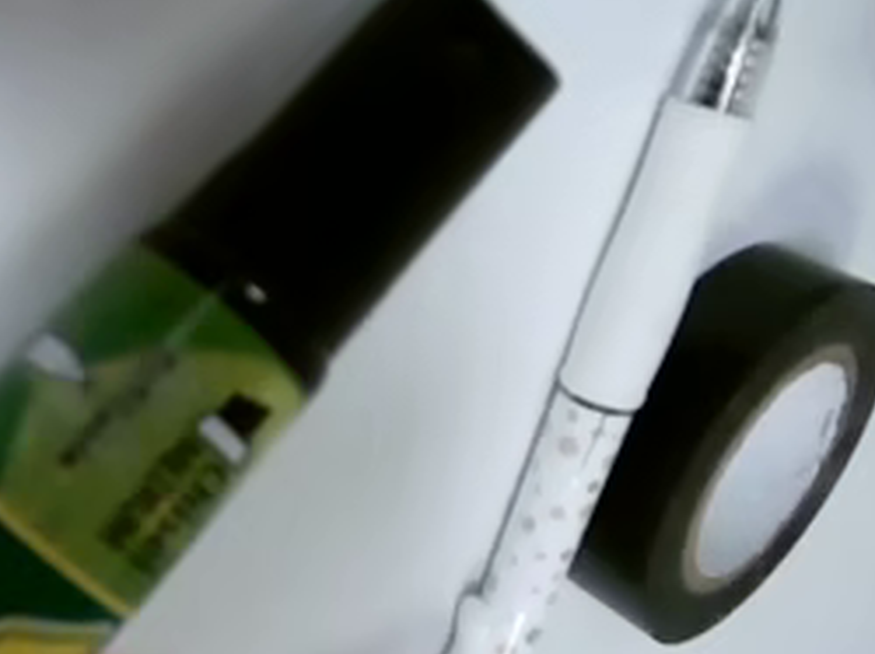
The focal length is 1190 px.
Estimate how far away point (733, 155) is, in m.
0.139
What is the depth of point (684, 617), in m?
0.186
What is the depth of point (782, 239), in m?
0.183
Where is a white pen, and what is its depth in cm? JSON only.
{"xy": [652, 257], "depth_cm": 14.2}
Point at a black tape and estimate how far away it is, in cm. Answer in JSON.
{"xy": [785, 330], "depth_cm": 16.2}
